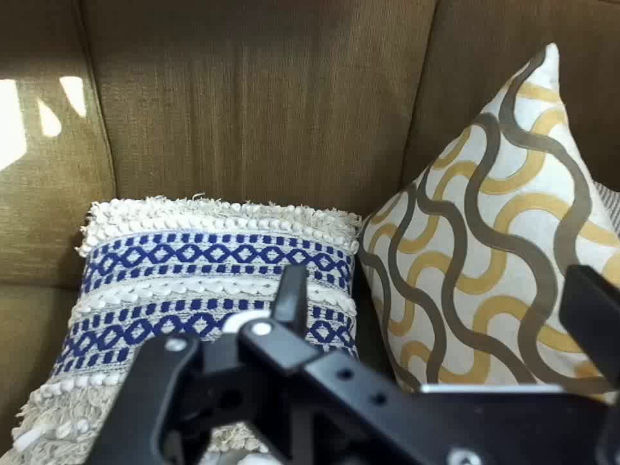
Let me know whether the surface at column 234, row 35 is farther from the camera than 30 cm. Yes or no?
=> yes
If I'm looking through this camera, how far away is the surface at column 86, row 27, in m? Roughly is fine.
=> The depth is 0.76 m.
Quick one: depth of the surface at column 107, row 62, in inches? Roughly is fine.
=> About 31 in from the camera.
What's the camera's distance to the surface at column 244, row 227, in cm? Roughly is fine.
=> Its depth is about 79 cm.
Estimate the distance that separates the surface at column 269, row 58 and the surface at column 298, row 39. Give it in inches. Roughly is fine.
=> It's about 2 in.
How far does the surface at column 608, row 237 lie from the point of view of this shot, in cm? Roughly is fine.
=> Maybe 44 cm.
